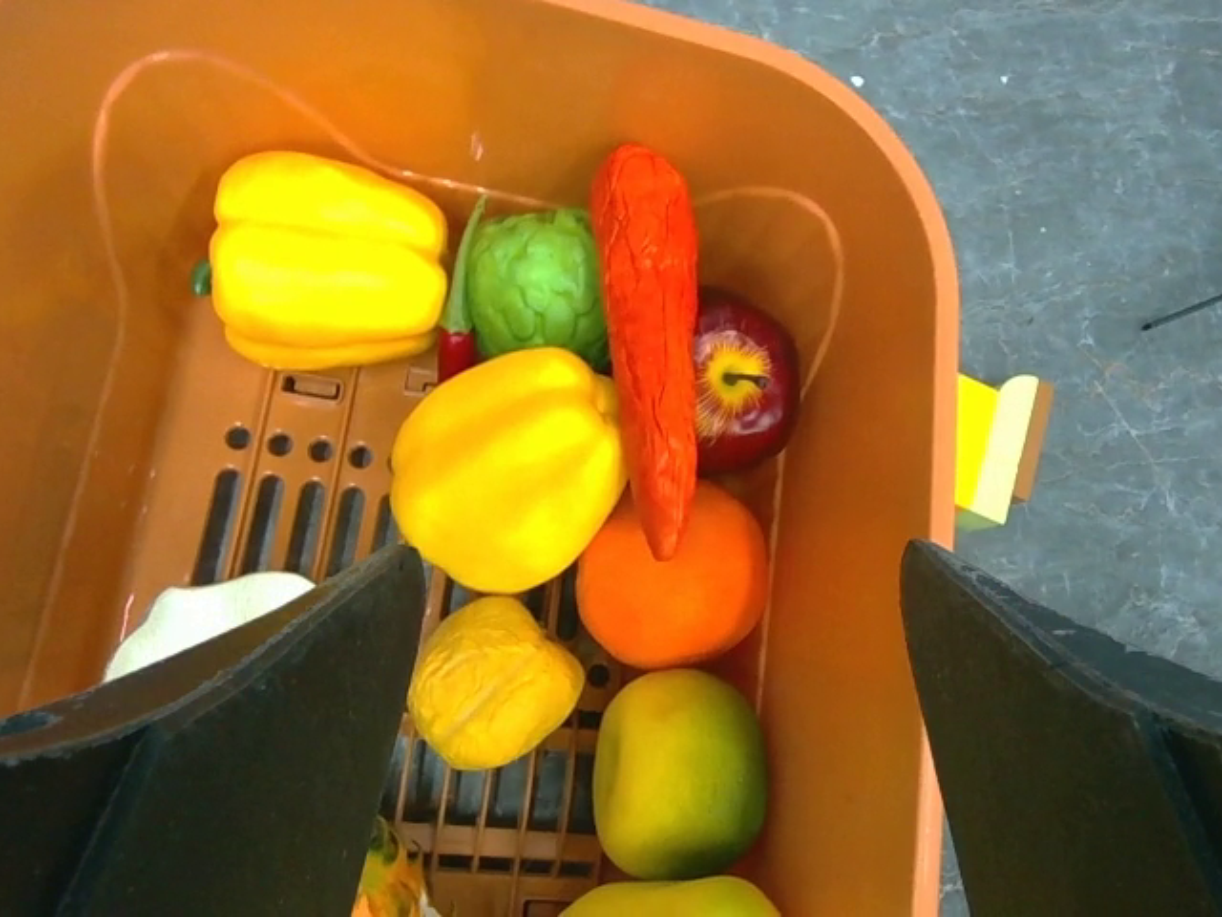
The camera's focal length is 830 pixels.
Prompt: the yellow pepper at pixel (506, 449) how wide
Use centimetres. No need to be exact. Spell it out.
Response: seven centimetres

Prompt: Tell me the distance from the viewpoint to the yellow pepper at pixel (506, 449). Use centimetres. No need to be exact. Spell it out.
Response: twenty-seven centimetres

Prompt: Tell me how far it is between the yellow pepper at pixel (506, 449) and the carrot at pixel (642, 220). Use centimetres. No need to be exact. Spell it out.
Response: nine centimetres

